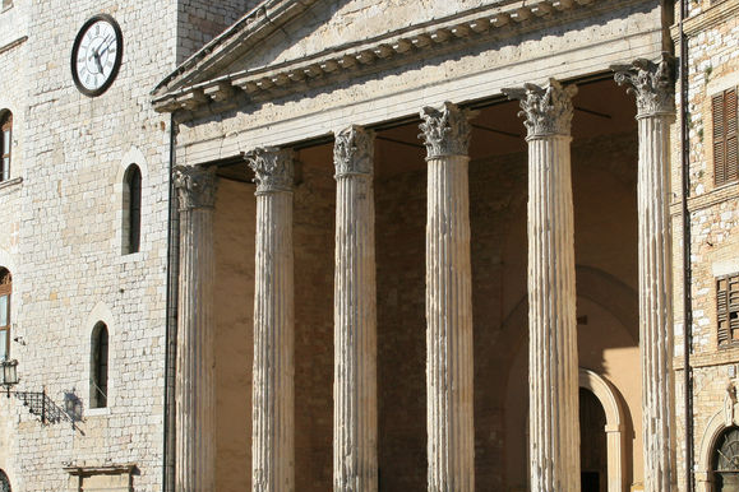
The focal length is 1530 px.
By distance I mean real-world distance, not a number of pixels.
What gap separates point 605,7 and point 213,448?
11684 mm

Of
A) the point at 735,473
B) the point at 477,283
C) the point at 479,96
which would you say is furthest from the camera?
the point at 477,283

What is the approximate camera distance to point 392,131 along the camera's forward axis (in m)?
29.4

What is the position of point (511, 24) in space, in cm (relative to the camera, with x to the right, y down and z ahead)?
(233, -365, 2519)

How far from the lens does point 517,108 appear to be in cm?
2774

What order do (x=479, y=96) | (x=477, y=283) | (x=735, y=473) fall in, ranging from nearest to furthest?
1. (x=735, y=473)
2. (x=479, y=96)
3. (x=477, y=283)

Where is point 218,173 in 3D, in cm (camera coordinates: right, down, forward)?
(-302, -145, 3104)

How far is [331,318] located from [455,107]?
8017 millimetres

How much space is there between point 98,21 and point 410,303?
901 centimetres

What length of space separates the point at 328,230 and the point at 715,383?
483 inches

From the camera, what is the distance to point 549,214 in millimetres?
24287

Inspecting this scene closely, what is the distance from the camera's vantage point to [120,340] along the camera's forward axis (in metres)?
31.5

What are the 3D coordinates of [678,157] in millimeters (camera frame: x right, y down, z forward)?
(4740, -1364, 23310)

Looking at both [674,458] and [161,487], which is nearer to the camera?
[674,458]

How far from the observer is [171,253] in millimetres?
30779

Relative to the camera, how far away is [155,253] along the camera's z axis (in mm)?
31082

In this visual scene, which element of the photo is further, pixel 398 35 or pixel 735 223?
pixel 398 35

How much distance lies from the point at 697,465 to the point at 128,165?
48.2 feet

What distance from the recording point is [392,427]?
33.0m

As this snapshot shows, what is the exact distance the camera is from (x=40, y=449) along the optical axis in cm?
3311

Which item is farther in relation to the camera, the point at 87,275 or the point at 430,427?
the point at 87,275

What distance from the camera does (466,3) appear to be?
85.4 feet

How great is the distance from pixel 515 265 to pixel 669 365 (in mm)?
8775
